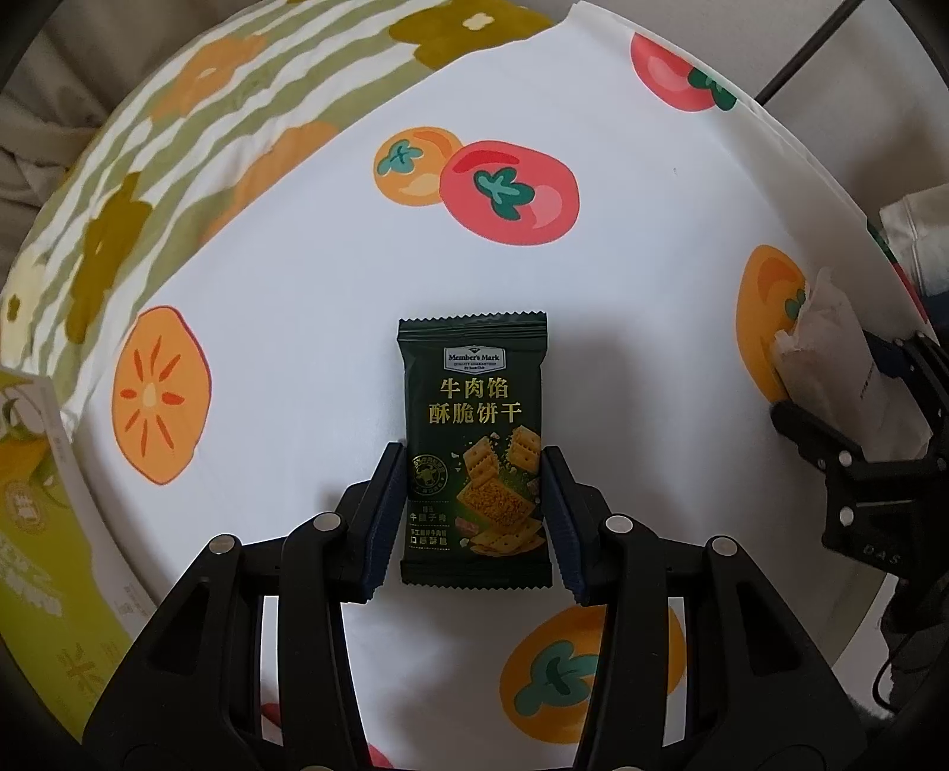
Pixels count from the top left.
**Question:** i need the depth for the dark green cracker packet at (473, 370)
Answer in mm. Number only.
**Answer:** 117

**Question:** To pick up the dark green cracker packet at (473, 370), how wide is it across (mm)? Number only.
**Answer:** 42

